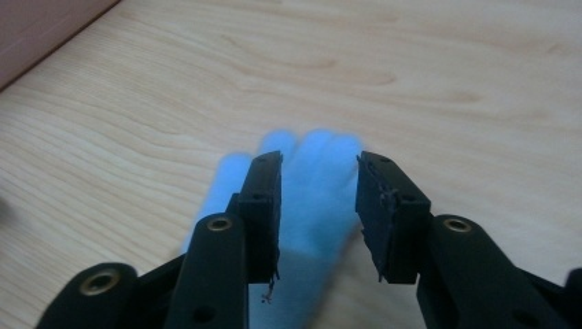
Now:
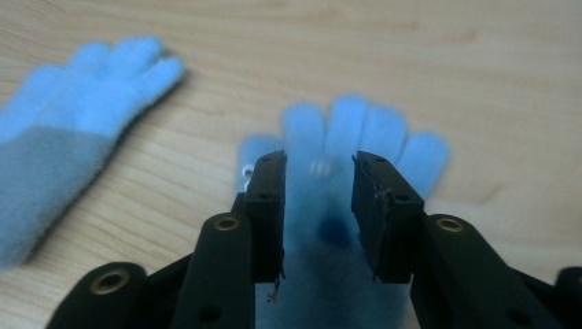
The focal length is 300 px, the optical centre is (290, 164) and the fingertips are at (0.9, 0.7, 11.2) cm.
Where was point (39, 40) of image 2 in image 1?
[218, 119]
